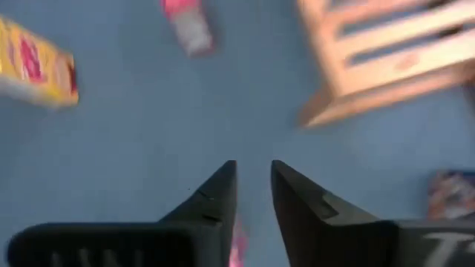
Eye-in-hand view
The sideways and vertical offset from the gripper's axis to the yellow cereal box near (37, 66) is 0.26 m to the left and 0.03 m up.
In the gripper's forward direction, the gap from the tips to the yellow cereal box near (37, 66) measures 0.22 m.
